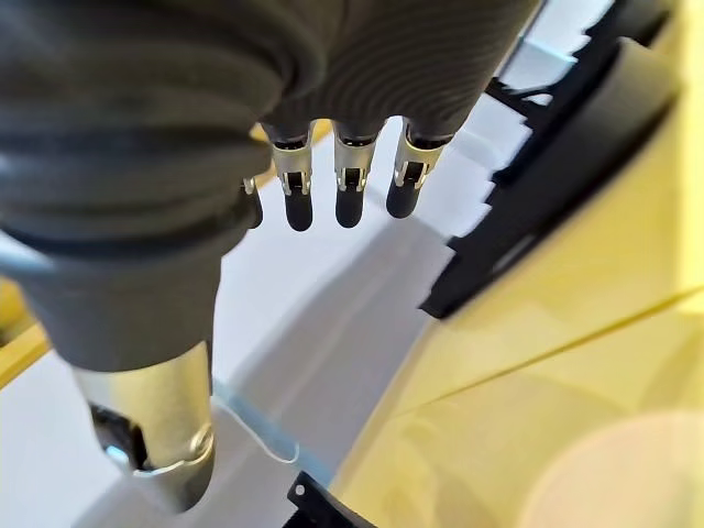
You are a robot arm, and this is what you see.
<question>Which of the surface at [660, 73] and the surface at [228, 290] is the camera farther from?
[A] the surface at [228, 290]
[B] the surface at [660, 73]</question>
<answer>[A] the surface at [228, 290]</answer>
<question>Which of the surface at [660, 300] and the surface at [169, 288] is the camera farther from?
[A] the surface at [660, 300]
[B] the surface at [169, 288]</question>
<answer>[A] the surface at [660, 300]</answer>
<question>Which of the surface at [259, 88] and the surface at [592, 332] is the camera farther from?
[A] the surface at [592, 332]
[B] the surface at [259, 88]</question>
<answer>[A] the surface at [592, 332]</answer>
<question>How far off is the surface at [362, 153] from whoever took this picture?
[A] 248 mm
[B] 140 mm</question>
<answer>[B] 140 mm</answer>
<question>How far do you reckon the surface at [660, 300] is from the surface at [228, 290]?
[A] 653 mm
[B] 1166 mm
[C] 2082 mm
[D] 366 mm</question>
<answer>[A] 653 mm</answer>
